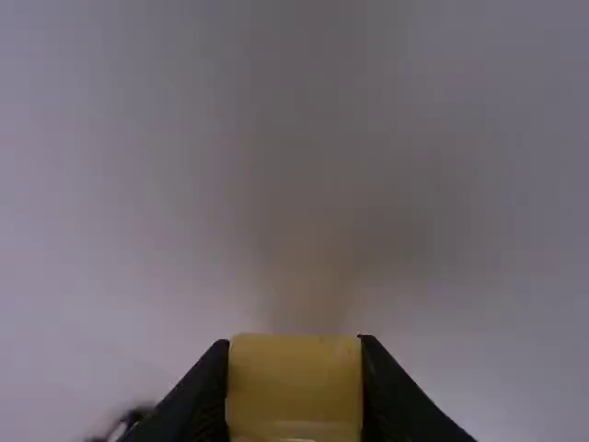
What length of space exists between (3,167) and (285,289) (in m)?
0.099

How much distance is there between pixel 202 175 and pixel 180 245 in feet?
0.092

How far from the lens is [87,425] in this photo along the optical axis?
0.192 meters

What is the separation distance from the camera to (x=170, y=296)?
0.439 ft

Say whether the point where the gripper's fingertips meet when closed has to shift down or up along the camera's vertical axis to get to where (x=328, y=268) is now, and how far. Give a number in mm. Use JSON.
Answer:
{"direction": "up", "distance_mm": 21}

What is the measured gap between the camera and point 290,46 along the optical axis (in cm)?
8.6

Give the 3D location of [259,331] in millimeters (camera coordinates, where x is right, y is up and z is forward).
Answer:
(-14, -40, 138)

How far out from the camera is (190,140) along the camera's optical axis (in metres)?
0.101

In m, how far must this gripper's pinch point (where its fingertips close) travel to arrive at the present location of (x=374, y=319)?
0.043

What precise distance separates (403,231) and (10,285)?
15.1 cm

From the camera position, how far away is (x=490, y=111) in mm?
88

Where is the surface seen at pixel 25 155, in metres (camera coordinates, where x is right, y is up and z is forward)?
(-0.083, 0.022, 0.110)

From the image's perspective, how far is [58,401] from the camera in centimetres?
18.2

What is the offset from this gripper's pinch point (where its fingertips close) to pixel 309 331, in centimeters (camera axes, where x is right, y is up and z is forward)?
(0.5, -0.5, 4.0)

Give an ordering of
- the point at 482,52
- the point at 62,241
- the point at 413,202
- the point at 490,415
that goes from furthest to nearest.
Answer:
the point at 490,415, the point at 62,241, the point at 413,202, the point at 482,52

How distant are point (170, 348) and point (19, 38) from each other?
117 mm

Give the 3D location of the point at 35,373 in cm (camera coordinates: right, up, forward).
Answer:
(-12.5, -7.1, 17.1)

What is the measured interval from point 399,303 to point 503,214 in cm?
4.4

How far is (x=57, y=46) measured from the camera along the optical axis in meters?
0.092

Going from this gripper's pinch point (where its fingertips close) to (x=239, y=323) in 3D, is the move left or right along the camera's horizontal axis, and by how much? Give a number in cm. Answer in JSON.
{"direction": "left", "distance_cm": 2.2}

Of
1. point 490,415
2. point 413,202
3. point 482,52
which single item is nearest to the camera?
point 482,52

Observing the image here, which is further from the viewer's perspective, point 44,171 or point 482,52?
point 44,171

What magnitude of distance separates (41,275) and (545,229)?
0.173 m

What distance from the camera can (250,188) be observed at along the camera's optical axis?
0.107 metres

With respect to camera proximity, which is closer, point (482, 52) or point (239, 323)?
point (482, 52)

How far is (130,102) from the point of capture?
9.8cm

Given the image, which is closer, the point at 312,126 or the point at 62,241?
the point at 312,126
